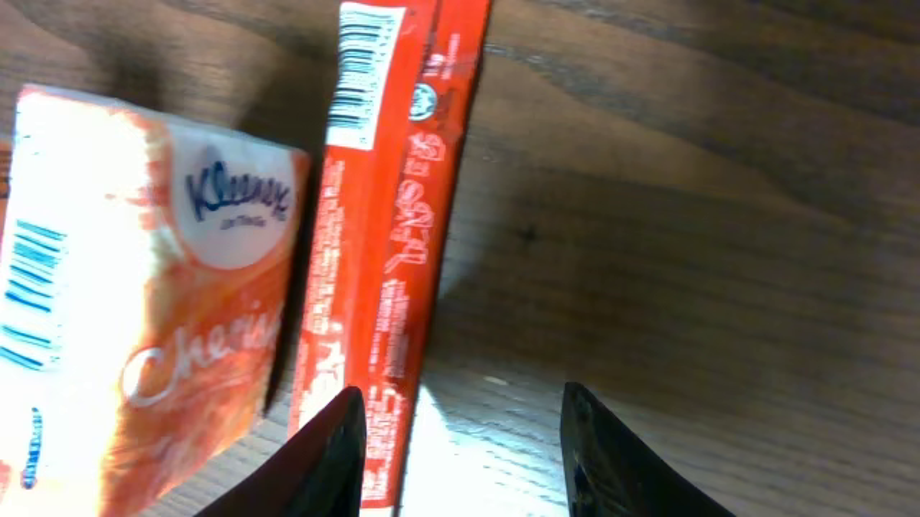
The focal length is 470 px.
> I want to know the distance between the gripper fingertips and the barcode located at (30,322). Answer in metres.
0.074
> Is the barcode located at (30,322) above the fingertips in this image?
yes
